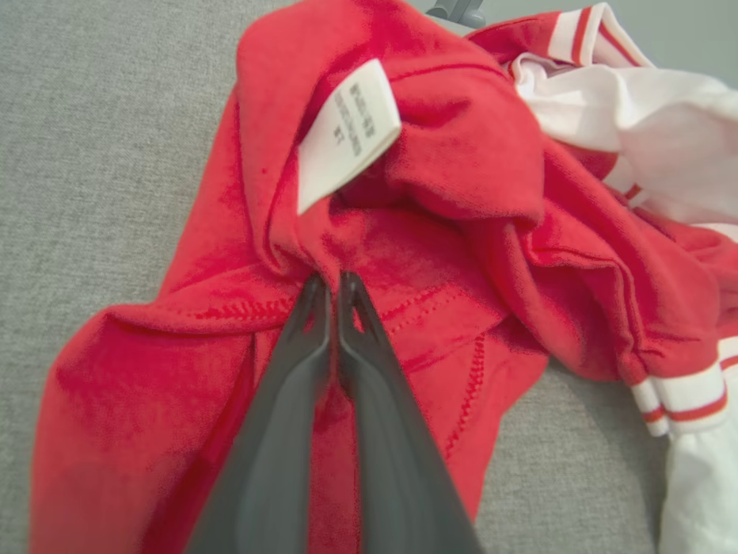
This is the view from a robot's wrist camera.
Tell me the distance from the viewpoint to point 22,116. about 4.4 inches
Pick the nearer of point 23,301 and point 497,447. point 23,301
Say whether point 525,353 sits closer to the lens than point 22,251 does. (yes/no) no
How much distance separates the camera from point 651,469? about 5.6 inches
Between point 611,78 and point 22,251, how far is it? about 7.6 inches
How far away does point 611,78 sit from the point where this was shot? about 5.3 inches
Give the 3D distance separating point 525,353 and point 651,469. about 2.3 inches
